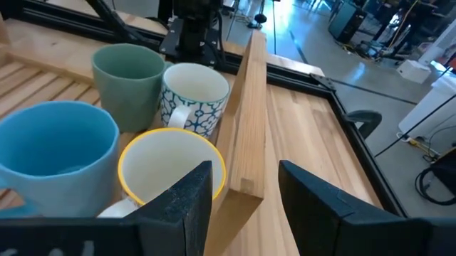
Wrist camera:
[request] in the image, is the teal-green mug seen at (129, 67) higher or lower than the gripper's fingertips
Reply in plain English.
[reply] The teal-green mug seen at (129, 67) is higher in the image.
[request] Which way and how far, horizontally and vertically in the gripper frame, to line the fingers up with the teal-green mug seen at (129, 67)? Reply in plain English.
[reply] To line the gripper up with the teal-green mug seen at (129, 67) in its own frame, it should move 14.7 cm left and 2.4 cm up.
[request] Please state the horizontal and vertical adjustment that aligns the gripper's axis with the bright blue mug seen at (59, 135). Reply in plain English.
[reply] The in-plane displacement from the gripper axis to the bright blue mug seen at (59, 135) amounts to 17.6 cm left and 2.9 cm down.
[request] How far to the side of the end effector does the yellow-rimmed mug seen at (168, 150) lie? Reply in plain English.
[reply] Relative to the jaws, the side-to-side position of the yellow-rimmed mug seen at (168, 150) is 6.4 cm left.
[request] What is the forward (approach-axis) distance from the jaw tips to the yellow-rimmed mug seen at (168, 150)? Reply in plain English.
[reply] Along the tool axis, the yellow-rimmed mug seen at (168, 150) sits beyond the tool tip by 10.0 cm.
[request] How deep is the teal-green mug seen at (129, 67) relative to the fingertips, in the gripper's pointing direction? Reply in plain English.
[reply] The remaining forward travel before the fingers are even with the teal-green mug seen at (129, 67) is 24.0 cm.
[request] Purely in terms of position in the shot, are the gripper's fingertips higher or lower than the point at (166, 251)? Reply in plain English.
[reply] In the shot, the gripper's fingertips appear higher than the point at (166, 251).
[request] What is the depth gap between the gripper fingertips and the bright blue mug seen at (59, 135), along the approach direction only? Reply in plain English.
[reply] To be level with the bright blue mug seen at (59, 135), the gripper must still advance 11.5 cm.
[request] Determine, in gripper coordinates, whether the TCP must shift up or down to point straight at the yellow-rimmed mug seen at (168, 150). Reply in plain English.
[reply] In the gripper's own frame, pointing straight at the yellow-rimmed mug seen at (168, 150) requires the gripper to move down.
